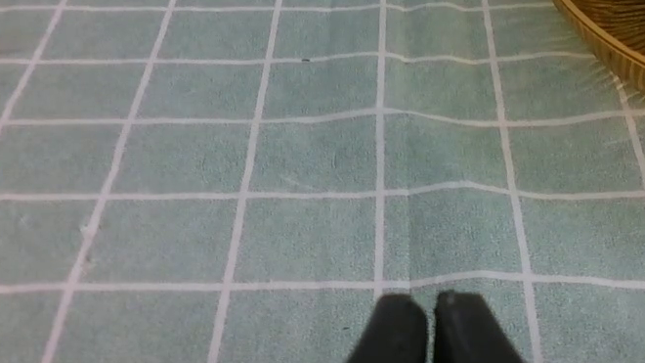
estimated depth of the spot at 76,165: 320 millimetres
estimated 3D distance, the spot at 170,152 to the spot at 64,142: 39 millimetres
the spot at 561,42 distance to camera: 356 millimetres
